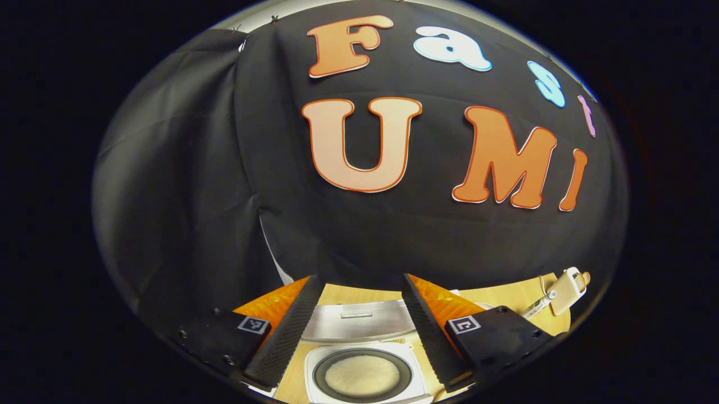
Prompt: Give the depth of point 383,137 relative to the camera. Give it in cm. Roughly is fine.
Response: 40

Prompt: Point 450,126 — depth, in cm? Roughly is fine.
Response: 35

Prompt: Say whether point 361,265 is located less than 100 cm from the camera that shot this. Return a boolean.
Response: true

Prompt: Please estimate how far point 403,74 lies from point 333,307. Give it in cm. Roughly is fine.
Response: 51

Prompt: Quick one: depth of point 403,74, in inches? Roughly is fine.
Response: 12

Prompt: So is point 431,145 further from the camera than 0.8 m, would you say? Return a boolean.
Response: false

